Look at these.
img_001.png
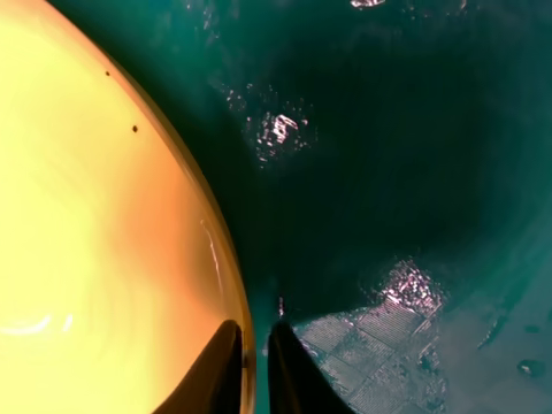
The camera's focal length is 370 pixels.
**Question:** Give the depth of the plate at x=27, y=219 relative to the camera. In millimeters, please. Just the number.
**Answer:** 110

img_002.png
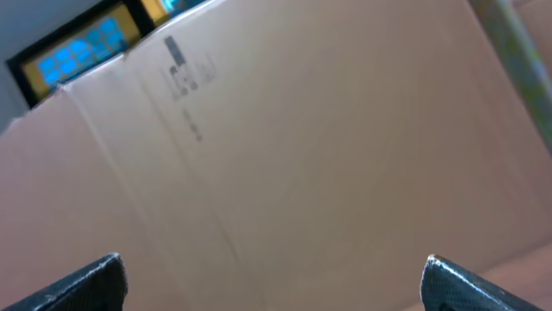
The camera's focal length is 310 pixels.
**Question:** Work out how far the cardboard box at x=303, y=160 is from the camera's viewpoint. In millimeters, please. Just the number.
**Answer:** 635

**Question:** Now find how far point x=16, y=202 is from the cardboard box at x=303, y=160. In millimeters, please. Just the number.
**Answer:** 645

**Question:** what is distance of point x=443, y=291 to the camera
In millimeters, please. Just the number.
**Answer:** 84

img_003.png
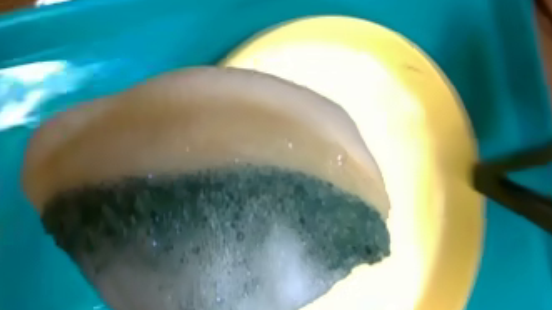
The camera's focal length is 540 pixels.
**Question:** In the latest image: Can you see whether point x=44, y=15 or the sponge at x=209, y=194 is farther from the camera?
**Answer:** point x=44, y=15

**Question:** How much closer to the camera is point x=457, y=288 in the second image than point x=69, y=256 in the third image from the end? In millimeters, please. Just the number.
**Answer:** 36

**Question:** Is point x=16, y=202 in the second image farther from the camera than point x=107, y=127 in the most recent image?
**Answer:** Yes

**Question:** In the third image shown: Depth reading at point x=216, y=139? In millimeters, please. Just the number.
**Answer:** 73

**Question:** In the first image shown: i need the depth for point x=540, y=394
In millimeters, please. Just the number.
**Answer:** 99

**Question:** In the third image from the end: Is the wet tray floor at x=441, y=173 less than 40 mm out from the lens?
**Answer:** No

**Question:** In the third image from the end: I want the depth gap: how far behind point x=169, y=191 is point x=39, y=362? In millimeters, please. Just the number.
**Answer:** 32

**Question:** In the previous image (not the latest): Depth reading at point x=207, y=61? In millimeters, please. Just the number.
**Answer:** 636

